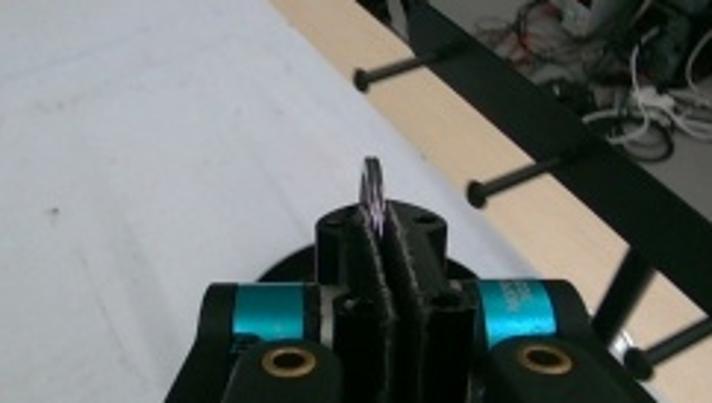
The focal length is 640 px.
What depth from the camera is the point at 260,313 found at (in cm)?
9.0

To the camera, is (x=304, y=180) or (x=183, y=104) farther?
(x=183, y=104)

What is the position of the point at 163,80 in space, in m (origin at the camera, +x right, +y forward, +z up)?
(-0.162, 0.529, 0.101)

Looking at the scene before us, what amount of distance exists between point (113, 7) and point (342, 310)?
60.1 cm

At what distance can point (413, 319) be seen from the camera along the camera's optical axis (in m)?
0.084

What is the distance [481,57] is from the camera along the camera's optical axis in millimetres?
232

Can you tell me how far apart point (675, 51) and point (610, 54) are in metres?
0.143

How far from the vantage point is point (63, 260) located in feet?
1.323

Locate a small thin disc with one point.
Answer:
[372,195]

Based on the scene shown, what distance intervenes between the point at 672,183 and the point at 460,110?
107.2cm

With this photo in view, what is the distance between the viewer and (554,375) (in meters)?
0.070

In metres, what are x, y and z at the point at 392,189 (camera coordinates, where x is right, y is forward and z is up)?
(0.025, 0.450, 0.008)

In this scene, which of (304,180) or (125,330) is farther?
(304,180)

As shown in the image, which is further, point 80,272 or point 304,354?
point 80,272

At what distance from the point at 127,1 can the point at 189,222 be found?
29.6 centimetres

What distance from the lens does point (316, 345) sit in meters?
0.074

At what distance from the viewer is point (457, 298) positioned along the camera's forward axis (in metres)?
0.085

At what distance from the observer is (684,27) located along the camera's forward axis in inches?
57.86
